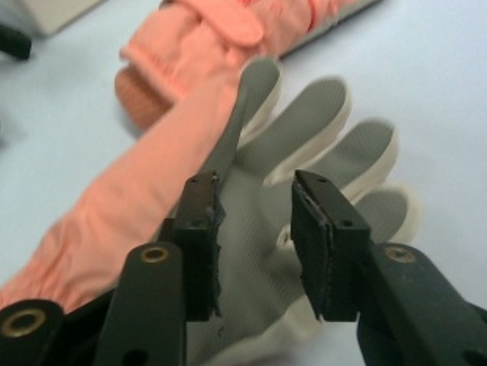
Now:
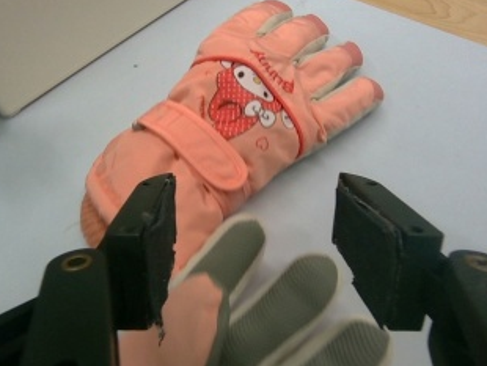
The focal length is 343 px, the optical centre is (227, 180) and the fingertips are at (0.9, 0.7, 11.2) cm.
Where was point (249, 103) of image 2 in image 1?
out of view
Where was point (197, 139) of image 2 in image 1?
[218, 2]
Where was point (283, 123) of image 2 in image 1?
out of view
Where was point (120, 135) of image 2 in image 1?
[151, 13]
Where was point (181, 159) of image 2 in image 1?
[203, 21]
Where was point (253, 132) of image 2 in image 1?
out of view
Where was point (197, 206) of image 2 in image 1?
[217, 58]
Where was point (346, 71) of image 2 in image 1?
out of view
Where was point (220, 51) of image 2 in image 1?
out of view
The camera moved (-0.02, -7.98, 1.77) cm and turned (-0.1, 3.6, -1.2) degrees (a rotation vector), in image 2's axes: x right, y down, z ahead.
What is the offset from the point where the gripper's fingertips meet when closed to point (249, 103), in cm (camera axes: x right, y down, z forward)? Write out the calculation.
Same point in image 1: out of view, so can't triangulate
Depth ~ 18.5 cm
Right of the camera = (x - centre x) * depth / focal length = (249 - 227) * 18.5 / 343 = 1.2 cm
Down from the camera = (y - centre y) * depth / focal length = (103 - 180) * 18.5 / 343 = -4.2 cm
Offset = (right, down, depth) - fingertips = (1.2, -4.2, 18.5) - (0.9, 0.7, 11.2) = (0.3, -4.9, 7.3) cm
Would closing now pinch that exact spot? no
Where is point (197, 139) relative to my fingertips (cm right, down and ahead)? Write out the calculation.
Same point in image 1: (218, 2)
Lens distortion: small
Without the rotation = (218, 2) rotated by (0.1, -3.6, 1.2) degrees = (200, 0)
Shift in y = 0 - 139 = -139 px
Pixels from centre = 0 - 180 = -180 px
Depth = (focal length * move down - pixels from centre * move ahead) / shift = (343 * (-7.98) - (-180) * 1.77) / (-139) = (-2737.14 - (-318.6)) / (-139) = -2418.54 / (-139) = 17.4 cm
Right of the camera = (x - centre x) * depth / focal length = (197 - 227) * 17.4 / 343 = -1.5 cm
Down from the camera = (y - centre y) * depth / focal length = (139 - 180) * 17.4 / 343 = -2.1 cm
Offset = (right, down, depth) - fingertips = (-1.5, -2.1, 17.4) - (0.9, 0.7, 11.2) = (-2.4, -2.8, 6.2) cm
Would closing now pinch that exact spot? no
